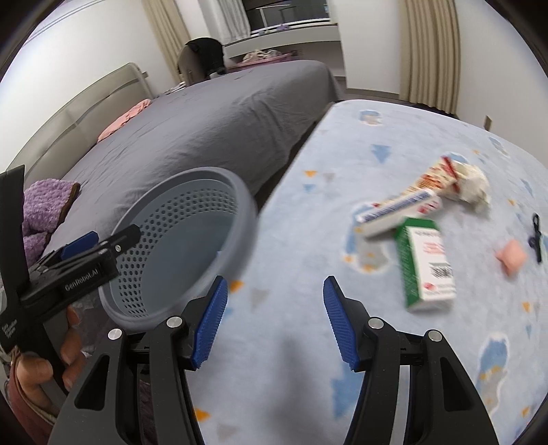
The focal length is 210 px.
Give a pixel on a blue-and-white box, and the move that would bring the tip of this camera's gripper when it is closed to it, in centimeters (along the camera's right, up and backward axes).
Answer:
(397, 209), offset (11.6, 6.0, -4.6)

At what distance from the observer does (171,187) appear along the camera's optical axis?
1.111 feet

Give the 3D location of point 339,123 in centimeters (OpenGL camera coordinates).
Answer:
(12.5, 21.7, -35.8)

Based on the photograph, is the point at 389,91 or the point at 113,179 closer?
the point at 113,179

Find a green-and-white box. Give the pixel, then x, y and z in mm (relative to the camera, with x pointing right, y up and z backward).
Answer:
(426, 264), at (122, -24, -136)

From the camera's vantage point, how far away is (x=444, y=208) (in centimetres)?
19.5

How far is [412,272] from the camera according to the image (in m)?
0.143

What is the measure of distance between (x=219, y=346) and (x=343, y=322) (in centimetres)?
13.0

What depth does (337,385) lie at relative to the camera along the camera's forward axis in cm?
12.6

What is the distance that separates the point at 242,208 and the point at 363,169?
170mm

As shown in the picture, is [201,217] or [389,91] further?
[389,91]

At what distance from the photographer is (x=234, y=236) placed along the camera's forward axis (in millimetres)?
208

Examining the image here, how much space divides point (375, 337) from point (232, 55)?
2.943 metres

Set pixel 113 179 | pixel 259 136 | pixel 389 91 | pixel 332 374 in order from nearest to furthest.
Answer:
pixel 332 374 → pixel 113 179 → pixel 259 136 → pixel 389 91

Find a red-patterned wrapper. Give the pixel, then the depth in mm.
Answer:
[438, 178], 175 mm

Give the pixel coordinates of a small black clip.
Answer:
(535, 236)

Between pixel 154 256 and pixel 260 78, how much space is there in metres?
0.803

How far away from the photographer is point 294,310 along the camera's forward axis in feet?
0.566

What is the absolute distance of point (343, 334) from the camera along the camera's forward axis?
8.0 cm

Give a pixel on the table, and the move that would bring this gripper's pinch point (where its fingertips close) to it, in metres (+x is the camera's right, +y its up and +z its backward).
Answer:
(325, 154), offset (0.076, 0.157, -0.169)

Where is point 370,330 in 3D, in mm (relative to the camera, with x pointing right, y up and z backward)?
(37, -38, -70)

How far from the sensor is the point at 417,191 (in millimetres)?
179
